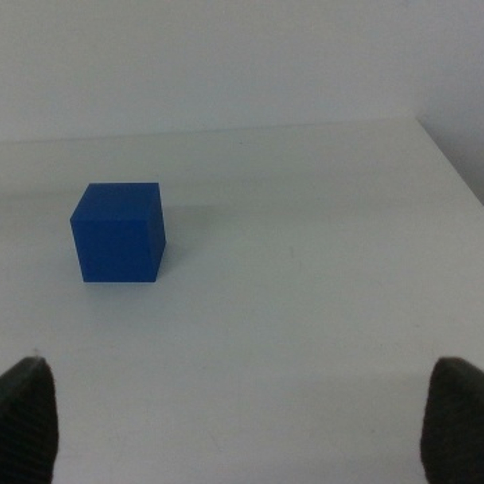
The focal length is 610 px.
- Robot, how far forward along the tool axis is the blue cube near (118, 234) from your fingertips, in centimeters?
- Roughly 26.6 centimeters ahead of the tips.
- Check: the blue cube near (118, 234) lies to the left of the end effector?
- yes
